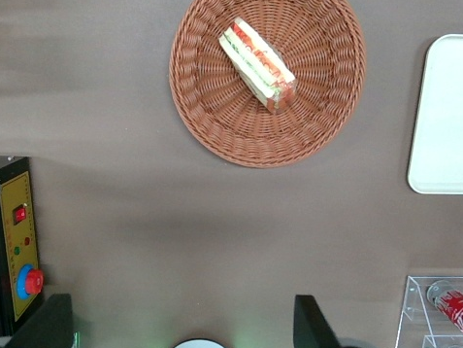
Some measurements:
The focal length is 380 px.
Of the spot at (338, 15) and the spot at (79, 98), the spot at (338, 15) is higher.
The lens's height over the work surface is 63.8 centimetres.
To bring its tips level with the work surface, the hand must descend 49.4 centimetres.
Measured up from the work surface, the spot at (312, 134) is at 3.6 centimetres.
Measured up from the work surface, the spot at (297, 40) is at 2.0 centimetres.
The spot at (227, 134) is 2.3 centimetres above the work surface.
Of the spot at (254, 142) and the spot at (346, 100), the spot at (254, 142) is lower.
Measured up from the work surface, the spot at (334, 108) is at 3.4 centimetres.
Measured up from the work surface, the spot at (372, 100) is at 0.0 centimetres.
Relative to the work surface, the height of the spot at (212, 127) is 2.8 centimetres.
